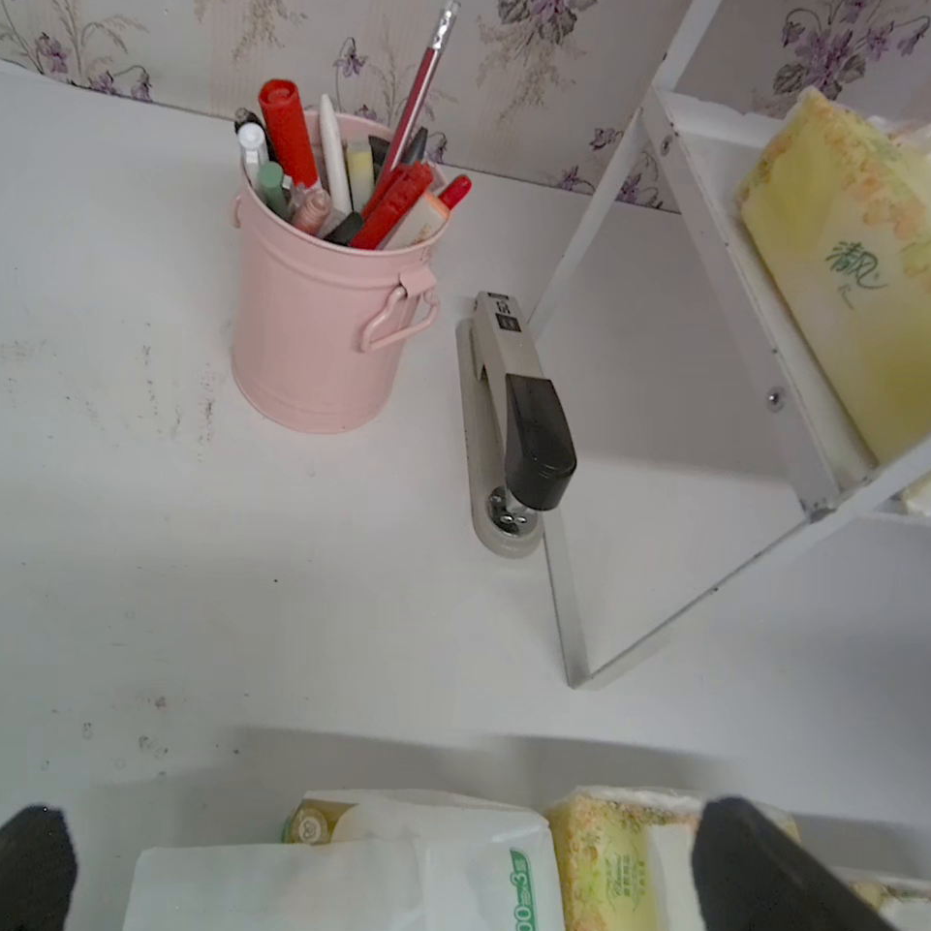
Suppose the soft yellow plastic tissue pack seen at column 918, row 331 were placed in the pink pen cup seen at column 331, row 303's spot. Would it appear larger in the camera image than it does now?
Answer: No.
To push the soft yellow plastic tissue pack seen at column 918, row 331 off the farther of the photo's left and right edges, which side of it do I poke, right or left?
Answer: Right.
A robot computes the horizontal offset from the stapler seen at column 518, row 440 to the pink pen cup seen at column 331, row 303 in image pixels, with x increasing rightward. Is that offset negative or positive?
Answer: Negative.
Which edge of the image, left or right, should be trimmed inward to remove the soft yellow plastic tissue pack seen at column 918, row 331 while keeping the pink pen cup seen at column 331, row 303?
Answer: Right.
